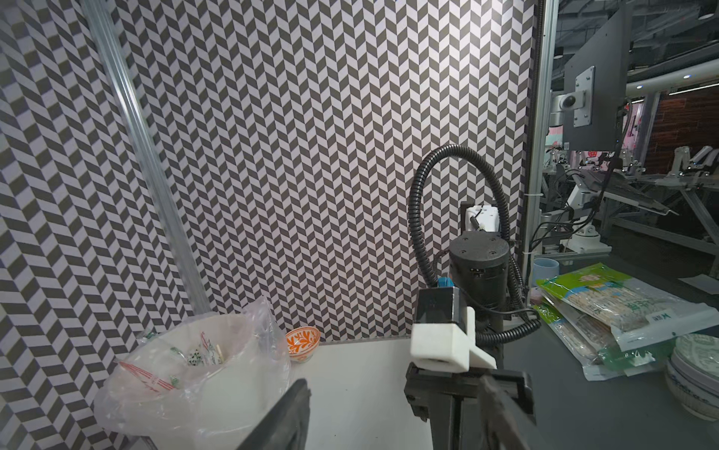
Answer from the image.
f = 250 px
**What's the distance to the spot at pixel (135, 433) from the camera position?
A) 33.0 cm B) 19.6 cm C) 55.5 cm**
A

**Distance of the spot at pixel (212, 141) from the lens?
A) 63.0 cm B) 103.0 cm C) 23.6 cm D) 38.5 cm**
A

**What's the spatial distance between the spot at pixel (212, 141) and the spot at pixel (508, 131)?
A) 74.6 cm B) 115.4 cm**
A

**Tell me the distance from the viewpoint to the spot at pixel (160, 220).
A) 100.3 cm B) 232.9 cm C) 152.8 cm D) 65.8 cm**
D

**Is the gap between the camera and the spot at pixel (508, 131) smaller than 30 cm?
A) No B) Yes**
A

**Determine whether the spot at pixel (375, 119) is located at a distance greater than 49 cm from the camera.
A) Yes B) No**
A

